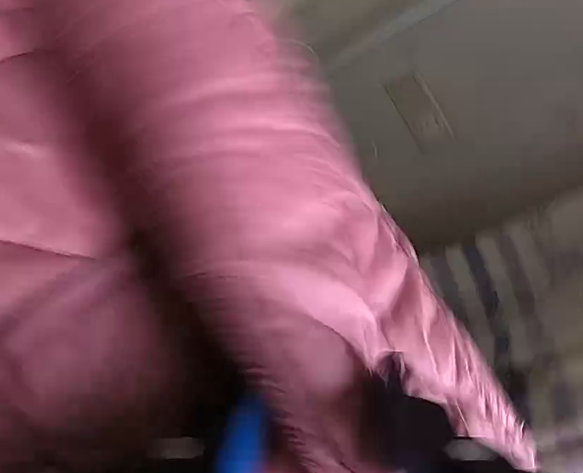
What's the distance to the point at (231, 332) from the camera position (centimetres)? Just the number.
9.7
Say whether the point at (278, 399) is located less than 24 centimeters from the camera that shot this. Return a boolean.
True
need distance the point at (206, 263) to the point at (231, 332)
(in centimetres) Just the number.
1.6
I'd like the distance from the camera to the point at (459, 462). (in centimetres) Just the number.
6.9
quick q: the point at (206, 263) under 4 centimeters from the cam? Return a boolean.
False
